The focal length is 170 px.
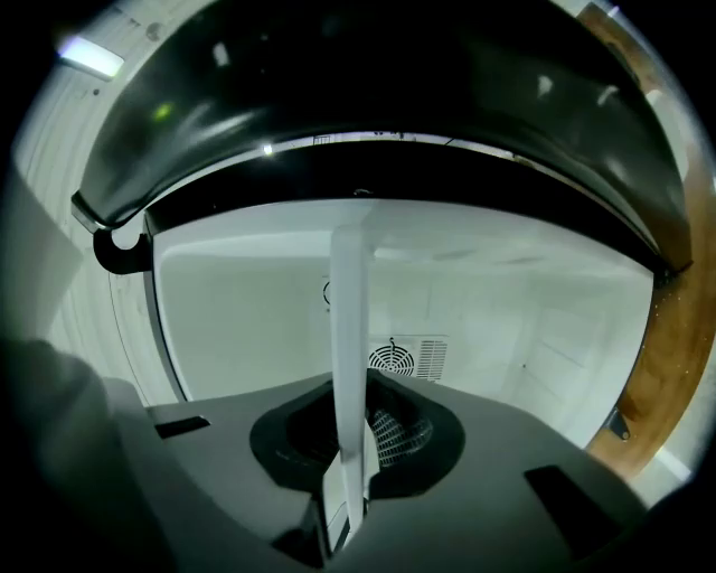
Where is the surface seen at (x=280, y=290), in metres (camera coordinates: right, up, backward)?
(-0.128, -0.008, -0.256)

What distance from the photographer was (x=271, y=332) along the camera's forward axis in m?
0.266

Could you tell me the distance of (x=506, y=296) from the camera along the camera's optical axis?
0.226 meters

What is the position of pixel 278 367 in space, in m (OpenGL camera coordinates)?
(-0.149, -0.149, -0.272)

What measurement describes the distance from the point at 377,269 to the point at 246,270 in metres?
0.200

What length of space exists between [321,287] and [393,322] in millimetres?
121

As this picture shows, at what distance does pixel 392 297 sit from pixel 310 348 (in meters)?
0.158

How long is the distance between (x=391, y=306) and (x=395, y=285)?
31 mm

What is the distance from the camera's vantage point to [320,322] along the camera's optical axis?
0.259m

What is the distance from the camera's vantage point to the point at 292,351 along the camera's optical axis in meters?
0.267

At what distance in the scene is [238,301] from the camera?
0.789ft

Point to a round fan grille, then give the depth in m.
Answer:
[410, 357], 0.256 m

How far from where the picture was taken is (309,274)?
249mm

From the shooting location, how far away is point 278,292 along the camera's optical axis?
0.256m

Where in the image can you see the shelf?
(350, 379)

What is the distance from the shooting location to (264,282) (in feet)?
0.814
